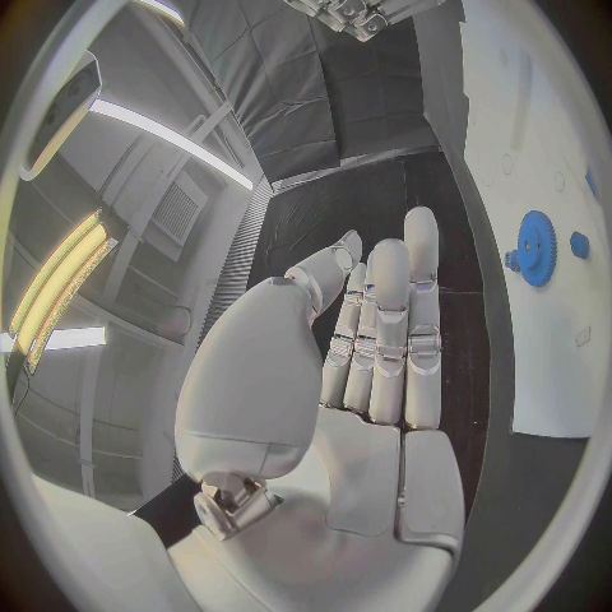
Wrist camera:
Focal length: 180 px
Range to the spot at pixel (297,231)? 1072 mm.
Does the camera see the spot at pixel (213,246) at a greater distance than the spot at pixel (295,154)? Yes.
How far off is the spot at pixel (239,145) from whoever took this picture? 1885 mm.
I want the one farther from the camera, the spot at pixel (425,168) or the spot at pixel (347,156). The spot at pixel (347,156).
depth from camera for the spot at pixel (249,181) 1649 mm.
